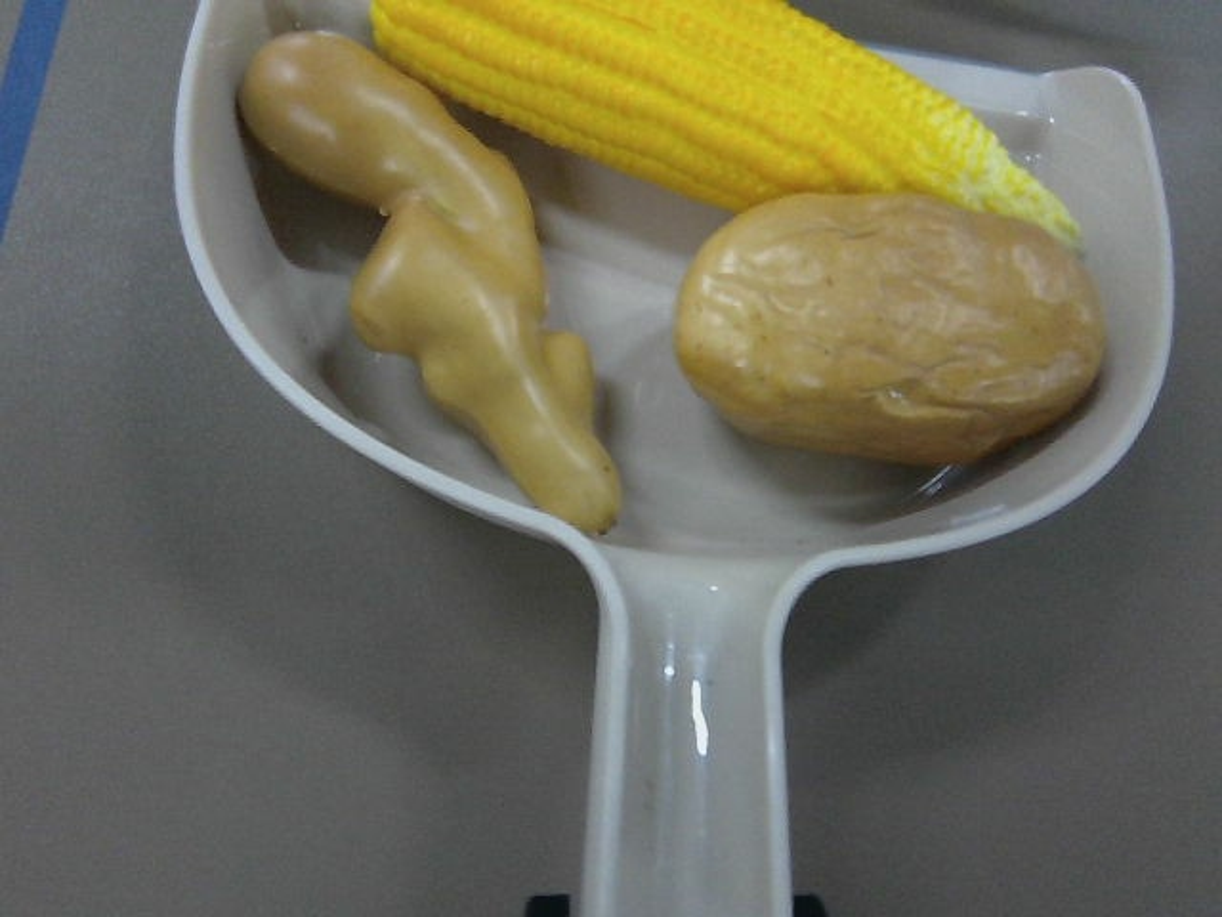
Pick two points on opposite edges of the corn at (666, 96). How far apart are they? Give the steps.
Real span ≈ 13.9 cm
Edge pixels: (407, 71), (988, 128)
Span in pixels = sqrt((988 - 407)^2 + (128 - 71)^2) = 584 px
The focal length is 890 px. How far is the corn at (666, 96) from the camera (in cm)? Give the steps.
Distance from the camera = focal length * real span / span in pixels = 890 * 13.9 / 584 = 21.2 cm
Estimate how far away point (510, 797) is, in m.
0.203
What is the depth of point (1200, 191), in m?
0.265
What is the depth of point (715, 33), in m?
0.205
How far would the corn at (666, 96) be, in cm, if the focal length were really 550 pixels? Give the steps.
Distance from the camera = focal length * real span / span in pixels = 550 * 13.9 / 584 = 13.1 cm
